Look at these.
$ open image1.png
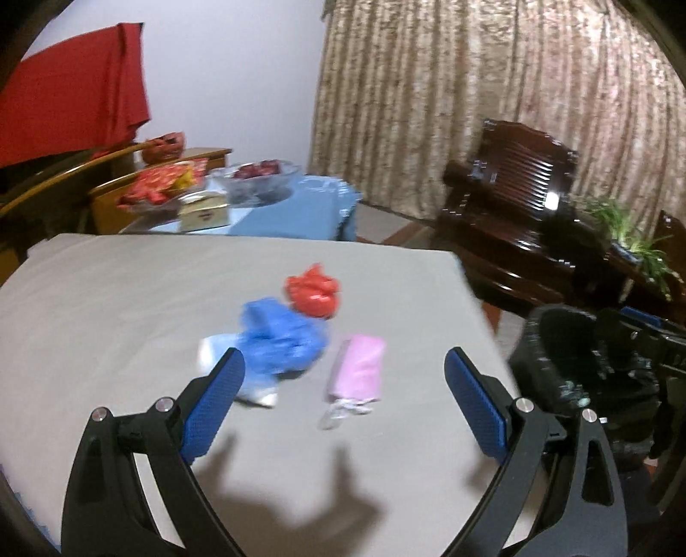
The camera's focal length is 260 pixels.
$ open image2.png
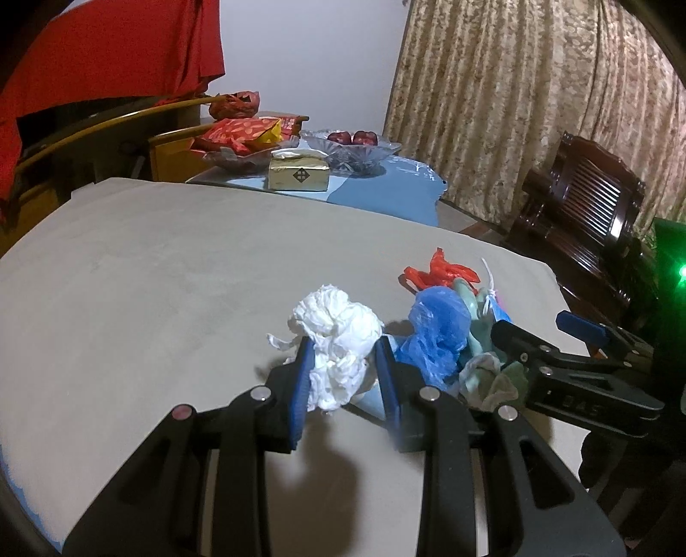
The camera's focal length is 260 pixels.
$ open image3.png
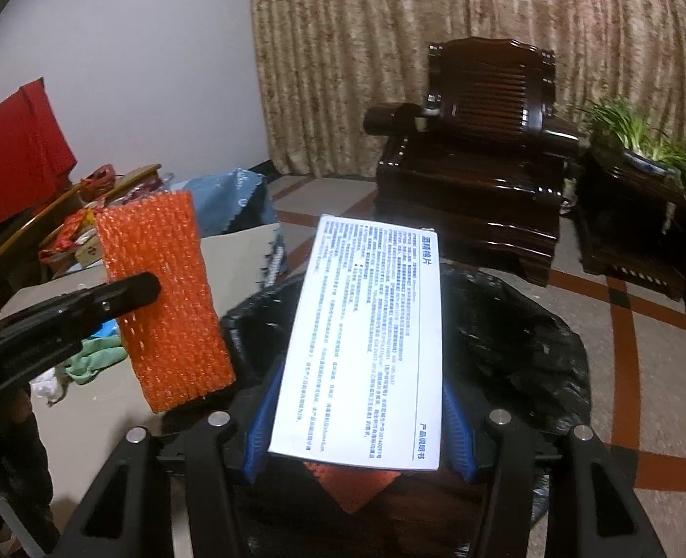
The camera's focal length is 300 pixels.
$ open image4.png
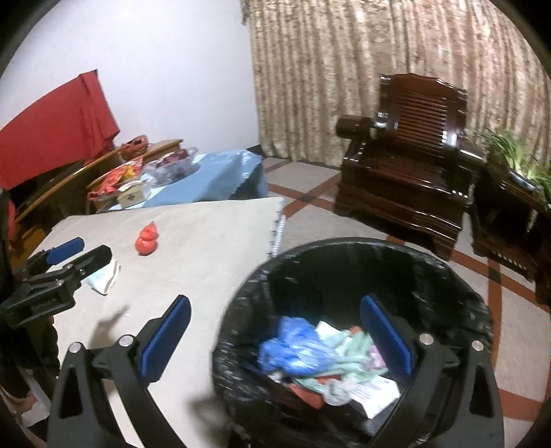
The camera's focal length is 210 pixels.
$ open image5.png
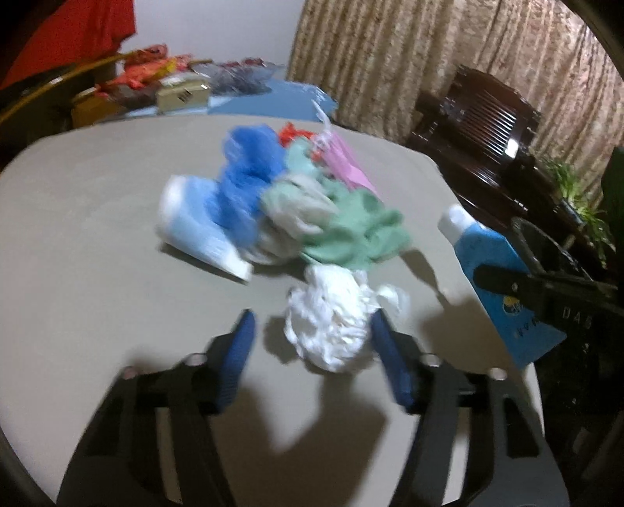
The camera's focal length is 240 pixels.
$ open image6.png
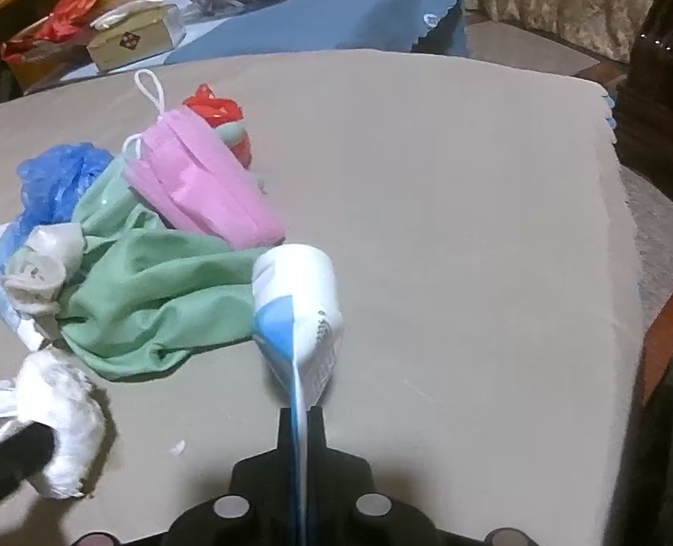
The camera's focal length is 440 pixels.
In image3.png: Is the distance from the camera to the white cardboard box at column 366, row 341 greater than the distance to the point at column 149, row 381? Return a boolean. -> False
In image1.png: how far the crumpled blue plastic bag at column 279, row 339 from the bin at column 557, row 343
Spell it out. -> Forty-seven centimetres.
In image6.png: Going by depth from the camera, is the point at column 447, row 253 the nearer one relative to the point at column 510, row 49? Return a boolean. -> True
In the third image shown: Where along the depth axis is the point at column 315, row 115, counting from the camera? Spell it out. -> Two hundred eight centimetres.
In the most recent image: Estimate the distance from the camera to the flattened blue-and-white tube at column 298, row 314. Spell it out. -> Twelve centimetres.
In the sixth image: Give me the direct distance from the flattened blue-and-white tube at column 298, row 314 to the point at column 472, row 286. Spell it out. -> Eleven centimetres.
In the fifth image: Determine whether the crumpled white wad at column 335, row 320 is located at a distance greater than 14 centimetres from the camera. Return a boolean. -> False
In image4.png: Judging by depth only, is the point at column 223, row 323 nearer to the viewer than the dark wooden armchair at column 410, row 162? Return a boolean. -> True
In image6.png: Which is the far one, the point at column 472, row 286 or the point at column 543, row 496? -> The point at column 472, row 286.
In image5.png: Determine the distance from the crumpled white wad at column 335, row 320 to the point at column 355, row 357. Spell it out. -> Two centimetres.
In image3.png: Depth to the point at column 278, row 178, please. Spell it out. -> Two hundred fifty-three centimetres.
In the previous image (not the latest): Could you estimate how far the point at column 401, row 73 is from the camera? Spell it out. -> One hundred forty-seven centimetres.
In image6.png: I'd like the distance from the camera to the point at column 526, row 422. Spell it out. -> Fifteen centimetres.
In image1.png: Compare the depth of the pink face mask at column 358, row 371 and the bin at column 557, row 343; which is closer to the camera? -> The pink face mask.
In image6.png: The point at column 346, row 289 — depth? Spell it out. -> Twenty centimetres.
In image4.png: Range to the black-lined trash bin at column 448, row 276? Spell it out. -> Twenty-four centimetres.
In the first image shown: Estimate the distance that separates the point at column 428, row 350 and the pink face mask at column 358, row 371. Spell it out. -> Ten centimetres.
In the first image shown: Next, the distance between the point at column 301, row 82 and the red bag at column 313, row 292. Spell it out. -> Two hundred forty-one centimetres.
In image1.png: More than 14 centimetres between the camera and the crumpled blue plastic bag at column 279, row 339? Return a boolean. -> True
